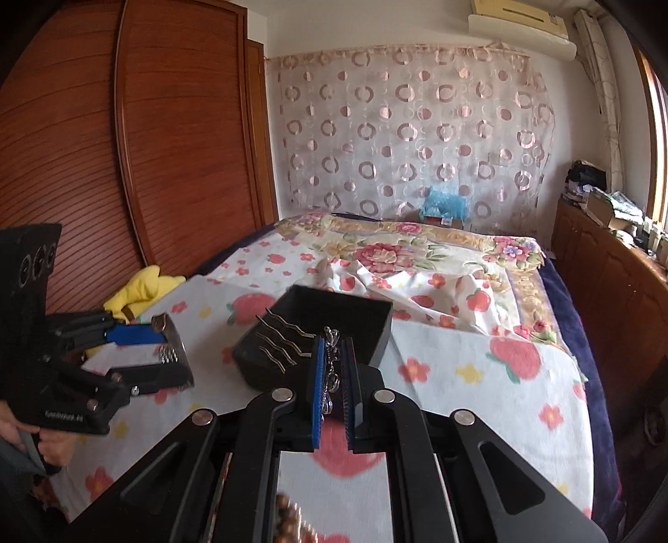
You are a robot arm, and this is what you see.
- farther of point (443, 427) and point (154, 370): point (154, 370)
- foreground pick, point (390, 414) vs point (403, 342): point (390, 414)
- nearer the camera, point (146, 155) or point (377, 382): point (377, 382)
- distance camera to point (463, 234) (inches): 46.2
